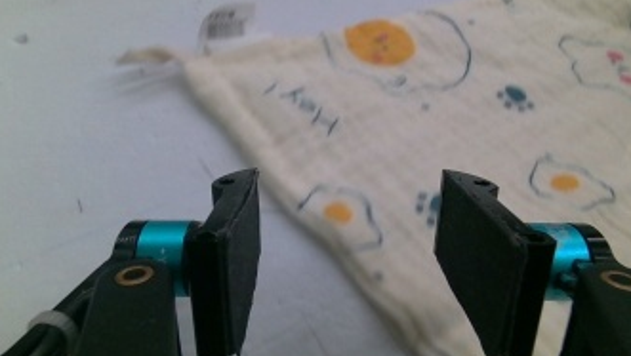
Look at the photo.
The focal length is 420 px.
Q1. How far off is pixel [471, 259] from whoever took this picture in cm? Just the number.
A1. 9

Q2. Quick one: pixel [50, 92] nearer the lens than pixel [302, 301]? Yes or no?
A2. No.

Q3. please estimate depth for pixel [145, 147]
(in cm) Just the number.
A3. 15

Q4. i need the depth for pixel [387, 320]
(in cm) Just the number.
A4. 12

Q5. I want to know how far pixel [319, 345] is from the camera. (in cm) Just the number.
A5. 12

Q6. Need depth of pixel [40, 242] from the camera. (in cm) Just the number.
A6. 13

